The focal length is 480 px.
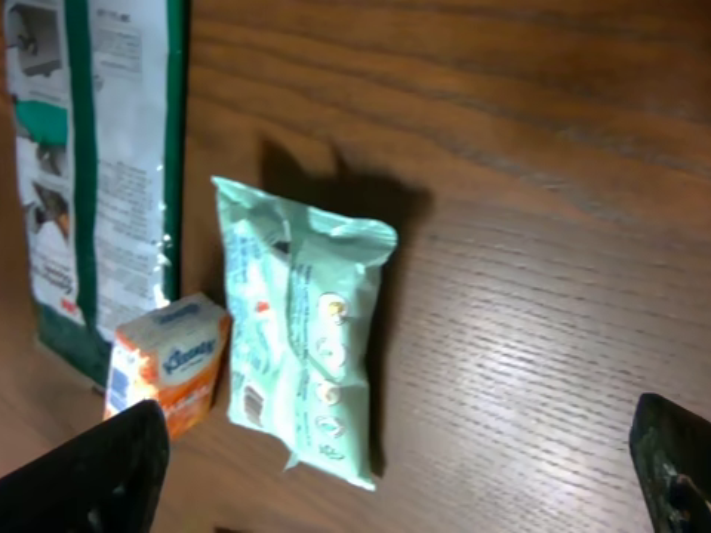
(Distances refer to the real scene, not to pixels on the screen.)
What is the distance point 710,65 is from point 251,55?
0.17 meters

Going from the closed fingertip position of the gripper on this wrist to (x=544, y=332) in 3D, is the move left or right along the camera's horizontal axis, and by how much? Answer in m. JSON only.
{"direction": "right", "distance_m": 0.060}

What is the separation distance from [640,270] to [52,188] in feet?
1.01

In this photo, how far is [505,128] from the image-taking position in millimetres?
158

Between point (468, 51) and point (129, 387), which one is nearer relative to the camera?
point (468, 51)

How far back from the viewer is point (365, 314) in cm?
18.2

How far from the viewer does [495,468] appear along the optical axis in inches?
7.54

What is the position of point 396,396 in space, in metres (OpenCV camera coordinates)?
(0.018, 0.057, 0.209)

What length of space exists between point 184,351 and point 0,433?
1.190ft

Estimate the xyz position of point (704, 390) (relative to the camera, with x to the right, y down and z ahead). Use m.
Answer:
(0.110, 0.039, 0.143)

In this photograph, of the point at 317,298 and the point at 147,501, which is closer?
the point at 147,501

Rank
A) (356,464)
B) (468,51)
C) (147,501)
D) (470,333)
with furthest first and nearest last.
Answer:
(356,464), (470,333), (468,51), (147,501)

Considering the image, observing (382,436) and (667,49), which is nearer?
(667,49)

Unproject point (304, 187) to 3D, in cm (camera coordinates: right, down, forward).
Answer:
(-2.2, -3.4, 20.9)

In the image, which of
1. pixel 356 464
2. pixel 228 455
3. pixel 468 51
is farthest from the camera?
pixel 228 455

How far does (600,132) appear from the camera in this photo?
14.2 centimetres

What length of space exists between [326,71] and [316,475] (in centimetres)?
19.4

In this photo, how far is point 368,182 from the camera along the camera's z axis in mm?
191

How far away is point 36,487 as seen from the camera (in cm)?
6.6

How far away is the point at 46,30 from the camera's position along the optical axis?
10.04 inches

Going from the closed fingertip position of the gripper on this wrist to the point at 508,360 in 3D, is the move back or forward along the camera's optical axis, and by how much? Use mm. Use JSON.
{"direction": "forward", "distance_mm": 82}

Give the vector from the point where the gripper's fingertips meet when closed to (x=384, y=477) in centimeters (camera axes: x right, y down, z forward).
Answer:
(0.7, 6.4, 13.0)

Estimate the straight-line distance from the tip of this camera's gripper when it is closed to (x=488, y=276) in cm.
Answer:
9.4

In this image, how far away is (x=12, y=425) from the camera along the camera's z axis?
446mm

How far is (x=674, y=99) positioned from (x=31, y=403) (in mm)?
483

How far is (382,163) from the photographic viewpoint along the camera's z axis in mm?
186

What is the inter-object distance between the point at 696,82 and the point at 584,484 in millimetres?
141
